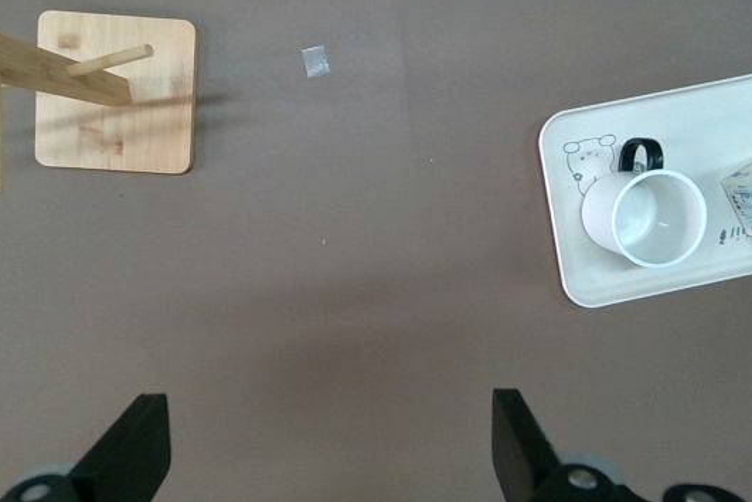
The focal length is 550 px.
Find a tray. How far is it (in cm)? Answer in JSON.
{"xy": [711, 126], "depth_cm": 60.2}
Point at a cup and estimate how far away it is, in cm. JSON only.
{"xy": [649, 214], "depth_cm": 60.7}
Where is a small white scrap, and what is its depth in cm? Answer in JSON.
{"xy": [315, 56], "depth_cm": 58.2}
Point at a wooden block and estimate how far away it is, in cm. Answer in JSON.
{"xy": [145, 134], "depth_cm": 57.1}
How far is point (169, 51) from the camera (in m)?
0.567
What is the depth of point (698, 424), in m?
0.623
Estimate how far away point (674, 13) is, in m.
0.594
